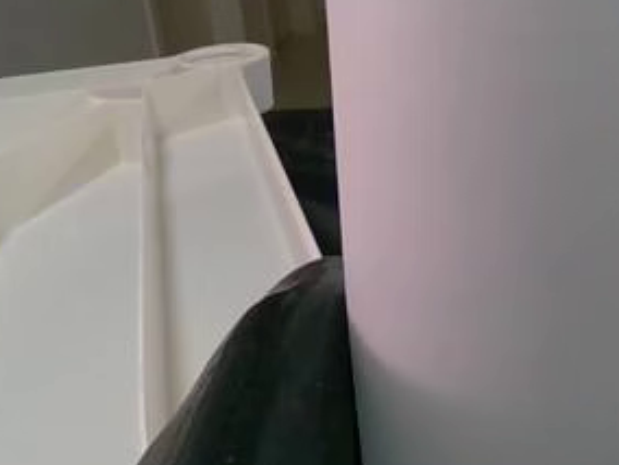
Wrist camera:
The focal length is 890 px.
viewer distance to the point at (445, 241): 2.5 inches.
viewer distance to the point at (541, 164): 2.4 inches.
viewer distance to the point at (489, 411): 2.6 inches.
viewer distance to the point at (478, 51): 2.4 inches.
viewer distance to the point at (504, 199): 2.4 inches.
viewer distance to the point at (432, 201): 2.5 inches.
